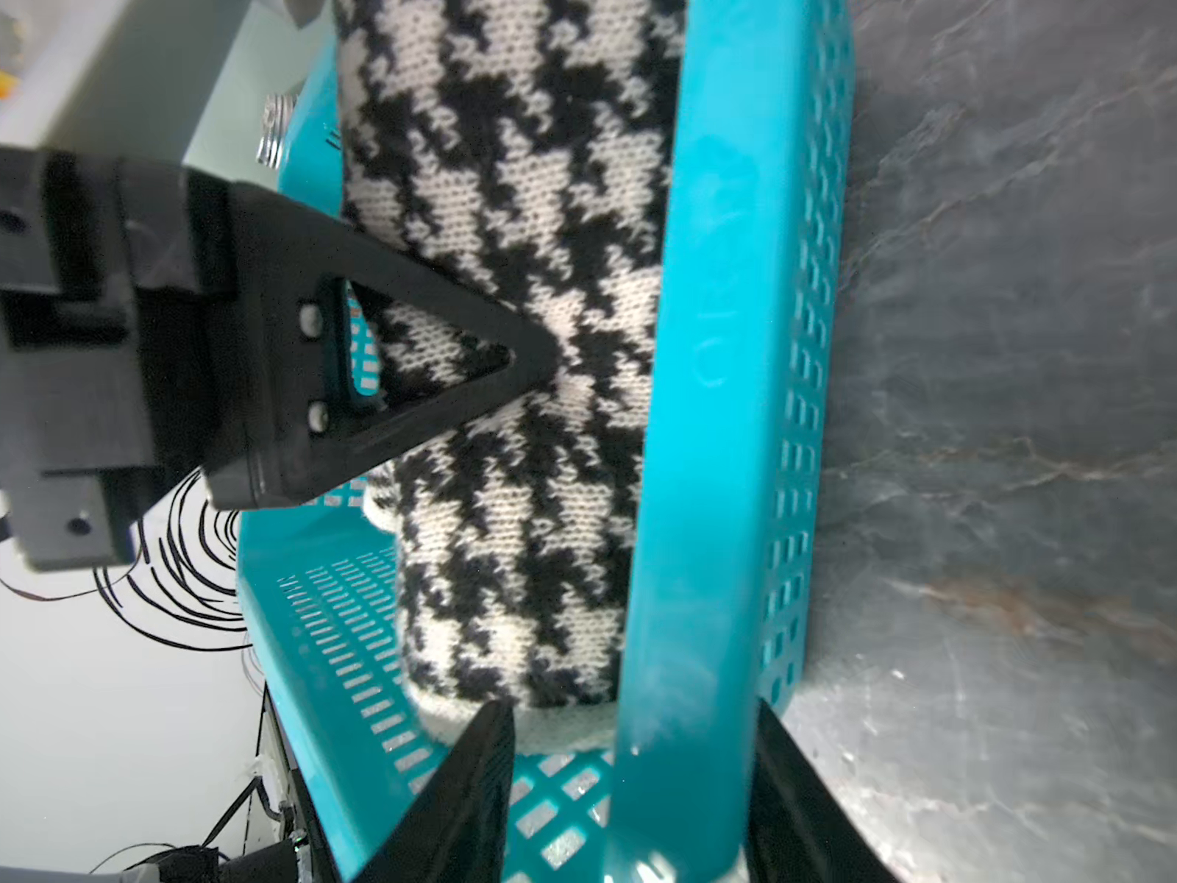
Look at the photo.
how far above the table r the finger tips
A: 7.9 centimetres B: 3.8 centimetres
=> A: 7.9 centimetres
